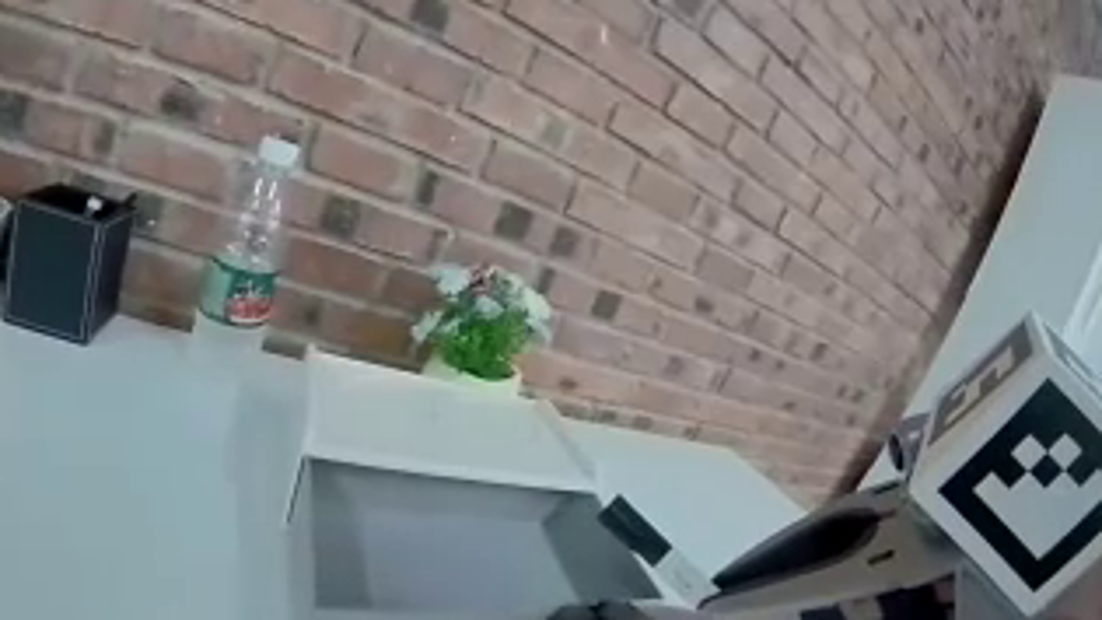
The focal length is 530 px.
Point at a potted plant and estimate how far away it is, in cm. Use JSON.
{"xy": [491, 317], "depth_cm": 53.8}
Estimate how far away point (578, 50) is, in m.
0.581
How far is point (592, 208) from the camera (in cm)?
67.5
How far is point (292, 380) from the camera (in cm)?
51.4
